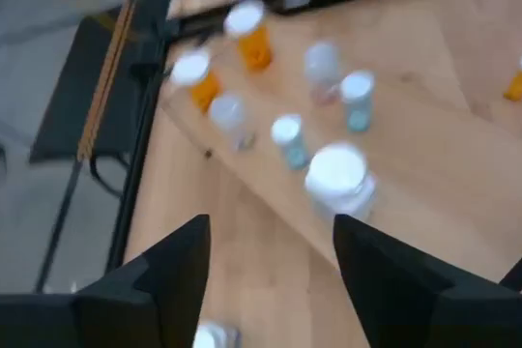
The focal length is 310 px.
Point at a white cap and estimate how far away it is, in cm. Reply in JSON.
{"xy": [248, 20], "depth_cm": 35.3}
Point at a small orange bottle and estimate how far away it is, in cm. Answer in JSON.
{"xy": [521, 86], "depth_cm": 40.8}
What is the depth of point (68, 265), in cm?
164.3
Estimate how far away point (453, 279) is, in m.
0.06
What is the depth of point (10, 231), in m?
1.87
